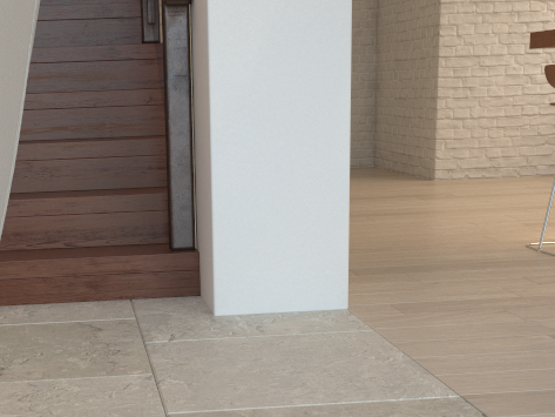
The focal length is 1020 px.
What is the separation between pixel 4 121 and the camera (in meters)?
1.31

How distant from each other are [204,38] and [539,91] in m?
5.20

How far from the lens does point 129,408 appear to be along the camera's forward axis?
2.34 meters

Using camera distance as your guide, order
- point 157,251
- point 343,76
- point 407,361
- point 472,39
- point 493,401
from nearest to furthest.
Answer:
1. point 493,401
2. point 407,361
3. point 343,76
4. point 157,251
5. point 472,39

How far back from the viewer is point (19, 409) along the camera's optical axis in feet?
7.65

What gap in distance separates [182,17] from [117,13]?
121 centimetres

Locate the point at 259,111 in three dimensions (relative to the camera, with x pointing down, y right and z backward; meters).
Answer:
(-0.30, -0.06, -3.30)

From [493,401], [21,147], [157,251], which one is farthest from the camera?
[21,147]

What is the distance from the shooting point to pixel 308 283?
3.39 metres

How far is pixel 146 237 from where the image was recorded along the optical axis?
387 centimetres

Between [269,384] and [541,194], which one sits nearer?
[269,384]

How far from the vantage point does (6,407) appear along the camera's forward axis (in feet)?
7.71

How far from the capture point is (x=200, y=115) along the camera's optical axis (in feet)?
11.5

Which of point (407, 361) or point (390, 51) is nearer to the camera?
point (407, 361)

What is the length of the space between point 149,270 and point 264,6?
99 cm

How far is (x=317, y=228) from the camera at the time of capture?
11.1 ft

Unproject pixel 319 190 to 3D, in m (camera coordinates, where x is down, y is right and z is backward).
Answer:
(-0.05, 0.13, -3.37)

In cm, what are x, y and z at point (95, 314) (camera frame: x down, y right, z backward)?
(35, -61, -339)

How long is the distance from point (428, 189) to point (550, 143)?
52.2 inches

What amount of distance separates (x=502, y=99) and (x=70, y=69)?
4.34m

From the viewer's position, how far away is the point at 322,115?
3340 mm

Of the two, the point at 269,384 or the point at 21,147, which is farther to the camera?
the point at 21,147

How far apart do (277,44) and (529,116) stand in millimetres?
5116
